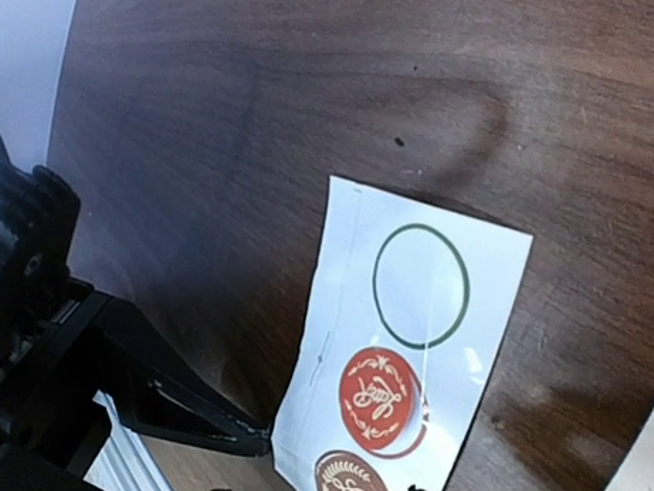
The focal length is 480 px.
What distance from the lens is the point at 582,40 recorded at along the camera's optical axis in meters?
0.09

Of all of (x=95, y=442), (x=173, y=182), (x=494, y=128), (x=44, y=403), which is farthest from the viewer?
(x=173, y=182)

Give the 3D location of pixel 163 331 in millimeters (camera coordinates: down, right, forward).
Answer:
(45, -85, 239)

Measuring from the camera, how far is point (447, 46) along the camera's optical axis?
0.387 feet

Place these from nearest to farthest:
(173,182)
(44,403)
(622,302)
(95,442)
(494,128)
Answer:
1. (622,302)
2. (494,128)
3. (44,403)
4. (95,442)
5. (173,182)

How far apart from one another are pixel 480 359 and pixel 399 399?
2.9 centimetres

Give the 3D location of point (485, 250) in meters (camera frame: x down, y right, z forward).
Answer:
(0.001, 0.038, 0.112)

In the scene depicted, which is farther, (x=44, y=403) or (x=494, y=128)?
(x=44, y=403)

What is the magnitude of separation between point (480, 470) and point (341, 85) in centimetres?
11.9

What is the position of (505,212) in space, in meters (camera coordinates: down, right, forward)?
(-0.008, 0.042, 0.109)

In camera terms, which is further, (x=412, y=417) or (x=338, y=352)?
(x=338, y=352)

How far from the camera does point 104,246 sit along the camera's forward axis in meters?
0.31

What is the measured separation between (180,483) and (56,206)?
19.5 cm

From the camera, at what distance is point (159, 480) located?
25.5cm

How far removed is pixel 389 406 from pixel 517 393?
41 mm

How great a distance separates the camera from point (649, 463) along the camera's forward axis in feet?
0.26

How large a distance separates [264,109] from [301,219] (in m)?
0.05

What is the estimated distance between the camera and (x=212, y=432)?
0.578 ft

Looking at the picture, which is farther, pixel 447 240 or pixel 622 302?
pixel 447 240

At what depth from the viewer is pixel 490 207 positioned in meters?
0.11

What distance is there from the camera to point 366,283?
14.0cm

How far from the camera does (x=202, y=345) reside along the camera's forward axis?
21.0 cm

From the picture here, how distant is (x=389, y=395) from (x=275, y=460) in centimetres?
6.7
